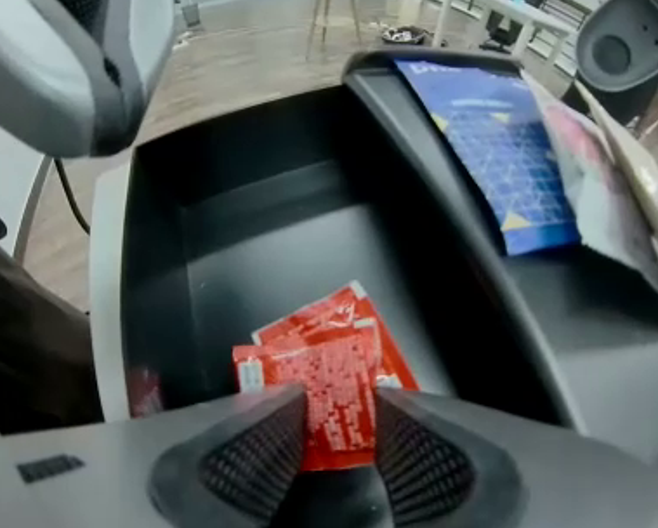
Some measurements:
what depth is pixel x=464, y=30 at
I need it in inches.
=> 95.5
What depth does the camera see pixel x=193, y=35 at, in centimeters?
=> 219.9
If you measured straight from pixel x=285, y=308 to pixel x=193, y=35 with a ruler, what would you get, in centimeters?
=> 363.2
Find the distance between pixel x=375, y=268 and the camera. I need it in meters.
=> 0.141
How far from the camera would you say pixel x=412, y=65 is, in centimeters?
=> 11.6
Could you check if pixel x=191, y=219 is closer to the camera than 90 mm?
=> no
